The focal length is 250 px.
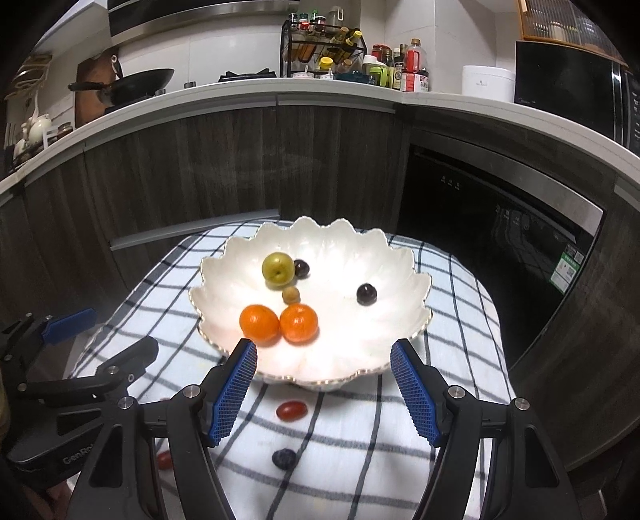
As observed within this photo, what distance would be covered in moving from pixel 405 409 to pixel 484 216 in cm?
47.0

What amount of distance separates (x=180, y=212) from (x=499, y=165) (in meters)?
0.825

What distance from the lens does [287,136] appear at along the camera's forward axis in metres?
0.592

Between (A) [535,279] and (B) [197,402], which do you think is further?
(A) [535,279]

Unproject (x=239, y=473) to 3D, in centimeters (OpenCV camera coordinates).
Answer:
(-7.5, 17.5, 15.6)

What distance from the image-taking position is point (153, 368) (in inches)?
9.08

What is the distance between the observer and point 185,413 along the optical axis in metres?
0.062

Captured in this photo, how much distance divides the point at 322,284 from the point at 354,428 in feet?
0.700

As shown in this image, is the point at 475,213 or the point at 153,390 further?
the point at 475,213

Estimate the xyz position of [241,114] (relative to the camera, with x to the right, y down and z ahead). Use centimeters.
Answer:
(-21.5, -41.8, 51.6)

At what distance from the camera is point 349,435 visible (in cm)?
19.6

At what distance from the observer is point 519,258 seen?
39.3 cm

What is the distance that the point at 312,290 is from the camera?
356 millimetres

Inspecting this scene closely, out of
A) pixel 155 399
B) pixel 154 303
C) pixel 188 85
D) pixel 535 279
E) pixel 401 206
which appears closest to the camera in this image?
pixel 155 399

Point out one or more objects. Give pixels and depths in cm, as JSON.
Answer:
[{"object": "red grape tomato", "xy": [292, 410], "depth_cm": 20.4}, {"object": "small brown fruit", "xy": [291, 295], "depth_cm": 32.0}, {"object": "green plum", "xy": [278, 269], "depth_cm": 33.4}, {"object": "blue-black berry", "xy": [284, 458], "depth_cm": 16.4}, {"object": "scalloped white bowl", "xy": [408, 280], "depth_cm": 30.9}]

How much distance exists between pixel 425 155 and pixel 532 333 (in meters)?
0.548

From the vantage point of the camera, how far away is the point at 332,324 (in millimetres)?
303

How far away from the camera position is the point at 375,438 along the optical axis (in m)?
0.192
